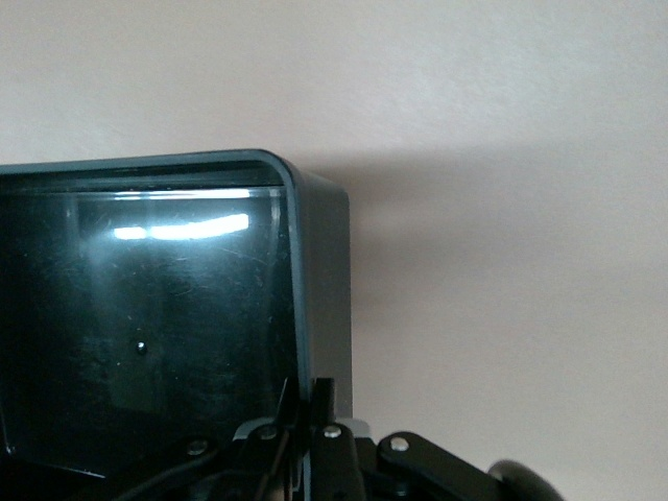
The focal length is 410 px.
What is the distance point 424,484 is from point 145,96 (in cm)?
31.4

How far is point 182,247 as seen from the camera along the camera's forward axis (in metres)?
0.245

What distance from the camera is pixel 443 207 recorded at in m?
0.286

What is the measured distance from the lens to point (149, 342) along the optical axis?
260 mm

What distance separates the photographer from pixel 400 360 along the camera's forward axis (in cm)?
32.3

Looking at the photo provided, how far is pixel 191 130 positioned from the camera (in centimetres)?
30.2

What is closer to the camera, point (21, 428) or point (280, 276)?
point (280, 276)

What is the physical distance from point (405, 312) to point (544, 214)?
0.121 meters

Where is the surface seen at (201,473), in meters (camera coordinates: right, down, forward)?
(-0.035, 0.057, 0.104)

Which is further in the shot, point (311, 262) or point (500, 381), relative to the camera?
point (500, 381)

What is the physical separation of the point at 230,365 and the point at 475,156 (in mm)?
212

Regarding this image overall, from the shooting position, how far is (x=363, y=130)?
281mm

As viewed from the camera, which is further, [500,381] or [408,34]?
[500,381]

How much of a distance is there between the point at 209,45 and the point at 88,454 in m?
0.298

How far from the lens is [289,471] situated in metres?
0.118

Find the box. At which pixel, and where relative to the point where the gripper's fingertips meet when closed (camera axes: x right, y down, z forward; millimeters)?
[317, 262], offset (3, -56, -3)

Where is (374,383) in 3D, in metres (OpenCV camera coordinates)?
(0.031, 0.108, 0.331)

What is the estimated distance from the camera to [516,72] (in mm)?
256
